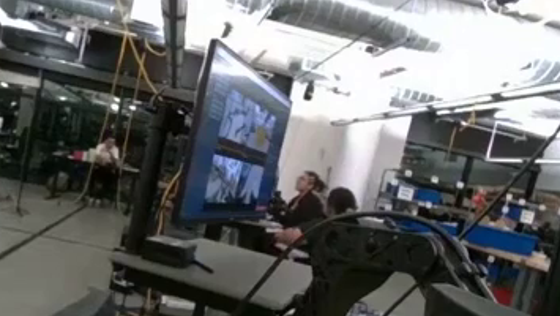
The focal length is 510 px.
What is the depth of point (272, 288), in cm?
128.4
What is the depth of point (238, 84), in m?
1.297
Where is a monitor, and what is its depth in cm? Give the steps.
Pixel: (242, 106)
Opposite edges: (220, 220), (250, 66)
Size in the image = √((250 − 220)² + (220 − 66)²) = 157 px
Actual size ≈ 41.0 cm
Depth = focal length × actual size ÷ size in the image = 510 × 41.0 ÷ 157 = 133.2 cm
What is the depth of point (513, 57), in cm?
420.9
